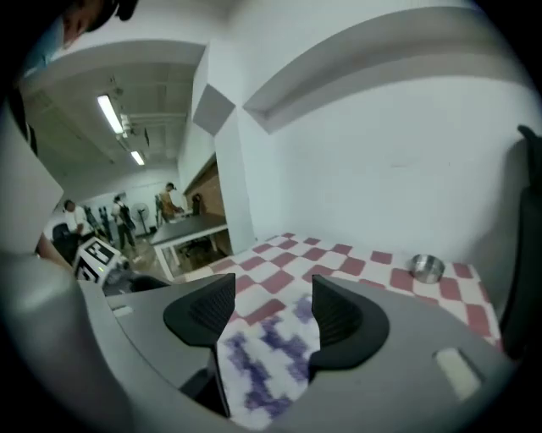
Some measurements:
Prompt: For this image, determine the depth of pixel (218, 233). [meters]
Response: The estimated depth of pixel (218, 233) from the camera is 2.080m.

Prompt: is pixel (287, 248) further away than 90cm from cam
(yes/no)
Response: no

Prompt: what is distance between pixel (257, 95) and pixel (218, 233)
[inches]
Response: distance from pixel (257, 95) to pixel (218, 233) is roughly 80.0in

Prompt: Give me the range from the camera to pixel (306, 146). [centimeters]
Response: In camera coordinates, pixel (306, 146) has a depth of 52.4cm.

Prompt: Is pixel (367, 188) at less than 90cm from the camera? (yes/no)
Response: yes

